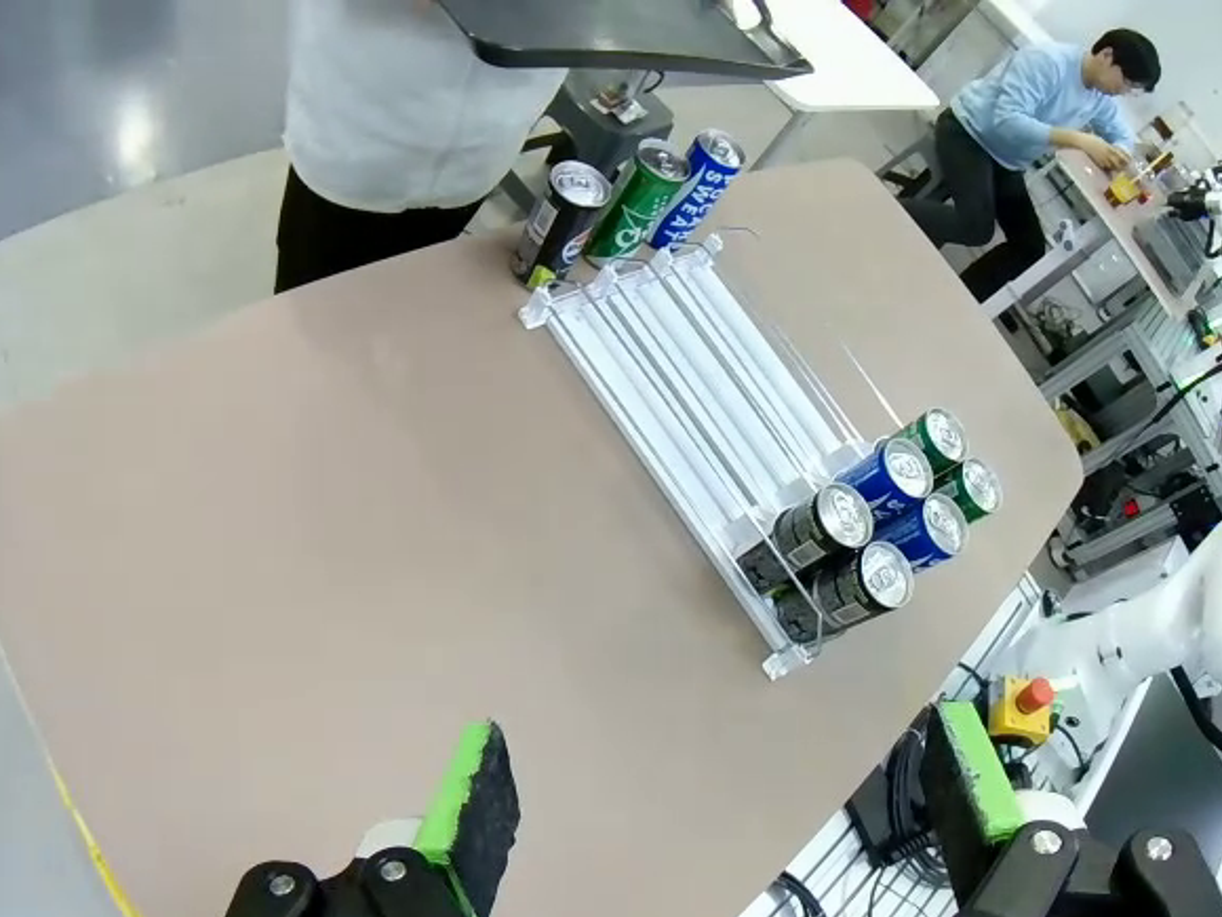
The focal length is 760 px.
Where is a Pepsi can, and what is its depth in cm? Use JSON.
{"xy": [894, 475], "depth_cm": 56.9}
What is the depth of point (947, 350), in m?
0.945
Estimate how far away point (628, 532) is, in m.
0.607
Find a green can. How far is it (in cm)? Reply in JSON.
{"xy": [972, 485], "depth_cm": 61.1}
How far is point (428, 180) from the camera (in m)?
0.701
